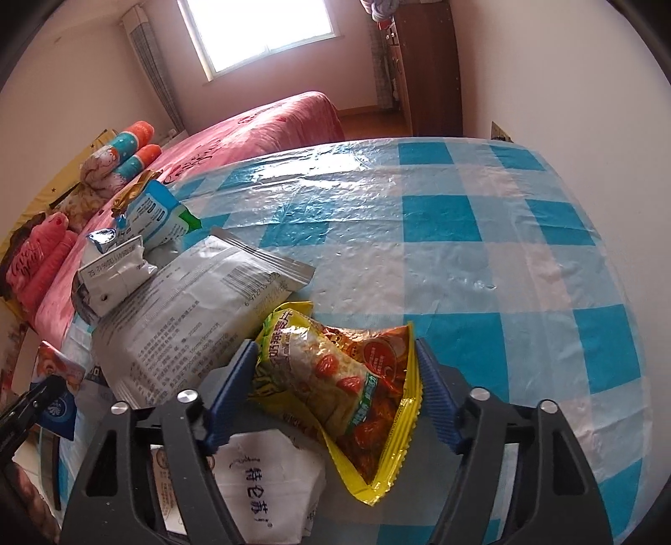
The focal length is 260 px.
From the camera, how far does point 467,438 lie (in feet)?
0.181

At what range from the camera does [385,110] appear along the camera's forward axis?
2.059 metres

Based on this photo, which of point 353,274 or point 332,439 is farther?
point 353,274

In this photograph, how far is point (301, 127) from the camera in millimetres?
995

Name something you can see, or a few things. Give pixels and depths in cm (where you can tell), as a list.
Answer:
- yellow snack bag (347, 377): 9.3 cm
- grey foil bag (188, 311): 12.2 cm
- white carton (113, 277)

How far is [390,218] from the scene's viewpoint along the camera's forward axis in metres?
0.190

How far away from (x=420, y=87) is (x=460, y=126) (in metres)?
0.338

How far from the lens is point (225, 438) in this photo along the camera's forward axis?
0.065 m

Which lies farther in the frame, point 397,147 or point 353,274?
point 397,147

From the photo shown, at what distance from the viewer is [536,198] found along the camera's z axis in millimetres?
173

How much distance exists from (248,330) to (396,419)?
84mm

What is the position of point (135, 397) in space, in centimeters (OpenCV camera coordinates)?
(-10.4, 6.2, 9.1)

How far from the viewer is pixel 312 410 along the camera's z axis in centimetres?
9.4

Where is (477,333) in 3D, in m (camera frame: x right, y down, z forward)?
(0.074, 0.029, 0.121)

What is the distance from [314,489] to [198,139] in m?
1.779

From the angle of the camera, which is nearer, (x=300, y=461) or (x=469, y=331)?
(x=300, y=461)

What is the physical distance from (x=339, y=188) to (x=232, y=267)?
5.18 inches

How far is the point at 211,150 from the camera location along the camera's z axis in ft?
2.801
